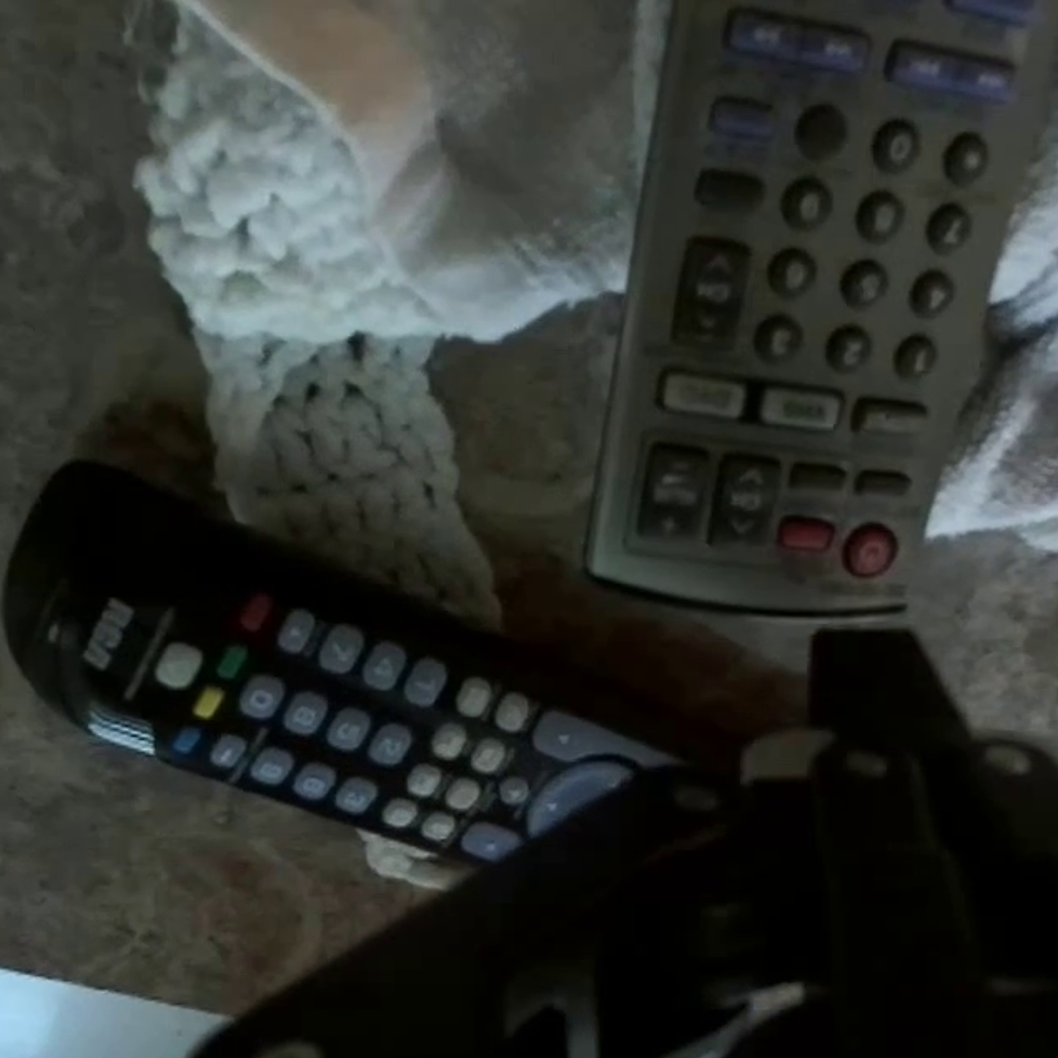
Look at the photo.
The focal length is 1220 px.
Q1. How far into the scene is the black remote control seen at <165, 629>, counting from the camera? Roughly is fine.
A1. 0.21 m

